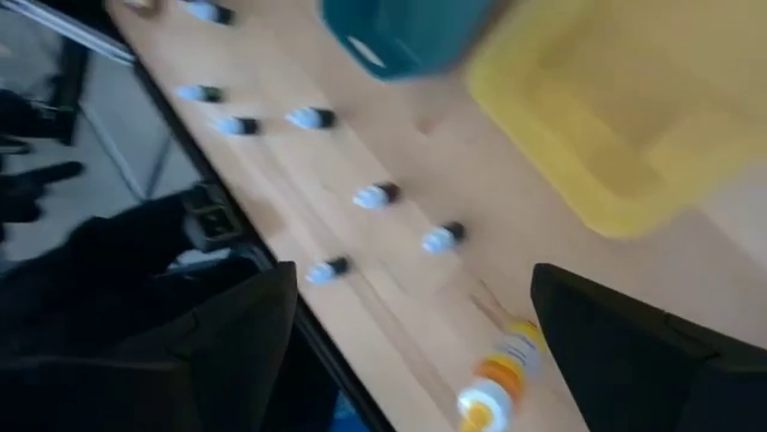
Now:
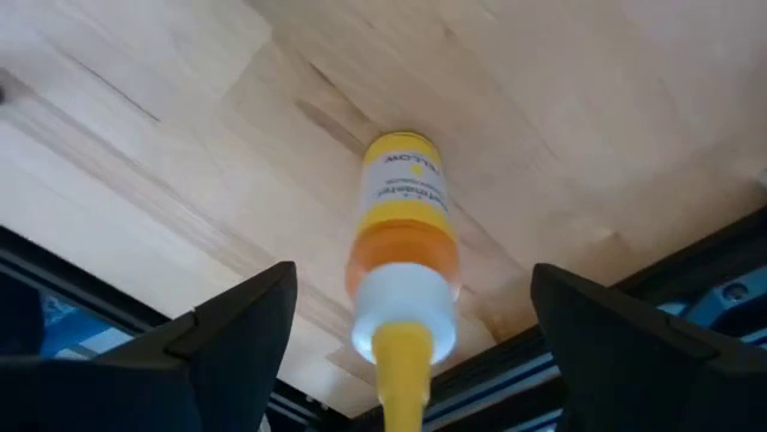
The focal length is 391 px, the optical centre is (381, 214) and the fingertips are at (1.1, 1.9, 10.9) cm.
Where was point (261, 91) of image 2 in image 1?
[453, 288]
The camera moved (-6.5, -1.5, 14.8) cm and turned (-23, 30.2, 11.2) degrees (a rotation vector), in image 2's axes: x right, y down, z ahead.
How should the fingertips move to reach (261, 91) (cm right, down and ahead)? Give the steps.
Same point in image 1: (453, 288)
Lens distortion: small
Without the rotation = (453, 288) rotated by (23, -30.2, -11.2) degrees = (236, 131)
Parallax in y = 131 - 91 = 40 px
Pixels from centre = 131 - 214 = -83 px
Depth = (focal length * move down - pixels from centre * move ahead) / parallax = (391 * (-1.5) - (-83) * 14.8) / 40 = (-586.5 - (-1228.4)) / 40 = 641.9 / 40 = 16.0 cm
Right of the camera = (x - centre x) * depth / focal length = (261 - 381) * 16.0 / 391 = -4.9 cm
Down from the camera = (y - centre y) * depth / focal length = (91 - 214) * 16.0 / 391 = -5.0 cm
Offset = (right, down, depth) - fingertips = (-4.9, -5.0, 16.0) - (1.1, 1.9, 10.9) = (-6.0, -6.9, 5.1) cm
Between the fingers? no
